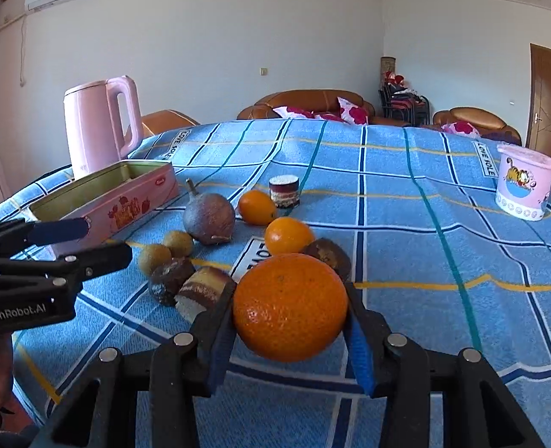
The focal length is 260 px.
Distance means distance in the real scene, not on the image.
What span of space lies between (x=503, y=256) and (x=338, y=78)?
3738mm

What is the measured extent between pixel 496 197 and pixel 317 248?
0.31 meters

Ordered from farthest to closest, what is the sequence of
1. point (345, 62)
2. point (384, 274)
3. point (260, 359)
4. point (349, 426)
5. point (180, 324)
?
point (345, 62)
point (384, 274)
point (180, 324)
point (260, 359)
point (349, 426)

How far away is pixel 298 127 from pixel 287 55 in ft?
9.36

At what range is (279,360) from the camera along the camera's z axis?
8.8cm

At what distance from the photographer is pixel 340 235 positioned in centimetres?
23.2

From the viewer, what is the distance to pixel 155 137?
1.896ft

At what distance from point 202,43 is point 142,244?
2.63 m

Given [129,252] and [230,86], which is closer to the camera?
[129,252]

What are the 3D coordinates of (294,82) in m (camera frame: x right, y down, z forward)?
(0.218, -1.723, 2.851)

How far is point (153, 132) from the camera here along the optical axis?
1194mm

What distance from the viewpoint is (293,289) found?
0.299 ft

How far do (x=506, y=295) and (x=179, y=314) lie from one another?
9.26 inches

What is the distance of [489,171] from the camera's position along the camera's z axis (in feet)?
1.06

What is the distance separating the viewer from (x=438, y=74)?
300.5 cm

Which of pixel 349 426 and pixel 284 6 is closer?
pixel 349 426

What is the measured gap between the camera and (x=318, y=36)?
2.78 m

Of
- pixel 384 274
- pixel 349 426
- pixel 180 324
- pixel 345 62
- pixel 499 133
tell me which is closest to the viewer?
pixel 349 426

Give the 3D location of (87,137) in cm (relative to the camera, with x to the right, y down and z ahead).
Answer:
(-38.0, -17.0, 40.6)

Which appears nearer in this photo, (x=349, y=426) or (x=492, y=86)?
(x=349, y=426)

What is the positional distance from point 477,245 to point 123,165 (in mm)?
512

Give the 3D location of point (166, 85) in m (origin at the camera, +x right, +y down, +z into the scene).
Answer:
(-1.031, -1.279, 2.054)

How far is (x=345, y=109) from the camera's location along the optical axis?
2858 millimetres
